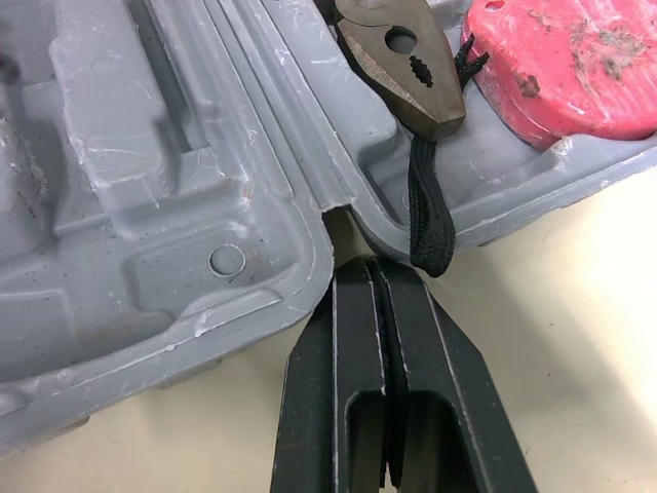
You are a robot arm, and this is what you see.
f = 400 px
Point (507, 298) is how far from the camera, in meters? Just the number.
0.100
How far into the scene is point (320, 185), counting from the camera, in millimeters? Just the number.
88
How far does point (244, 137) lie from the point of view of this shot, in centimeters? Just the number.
9.1
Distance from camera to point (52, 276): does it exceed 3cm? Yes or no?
Yes
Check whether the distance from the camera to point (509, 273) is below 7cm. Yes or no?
No
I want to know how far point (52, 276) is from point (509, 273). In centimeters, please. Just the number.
10.4
